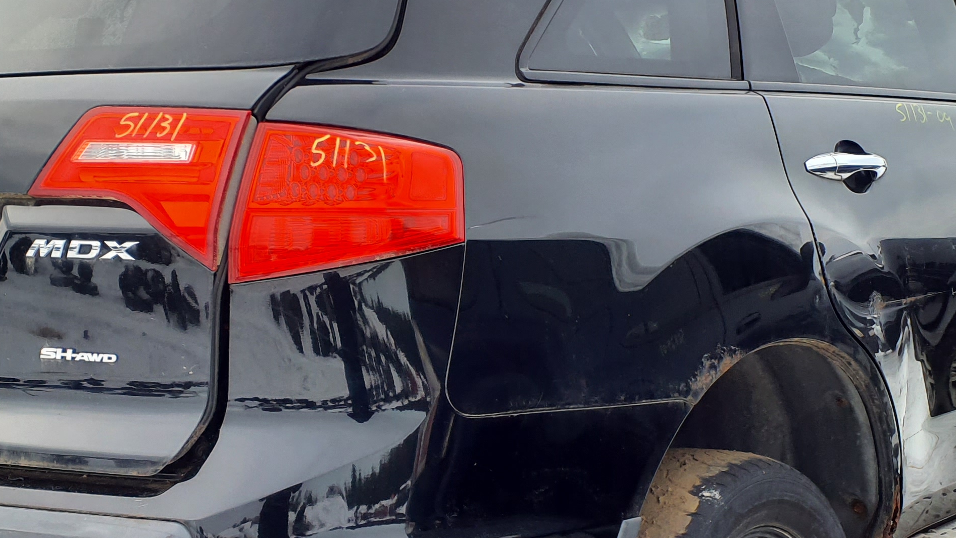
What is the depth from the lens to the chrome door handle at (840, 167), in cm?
242.3
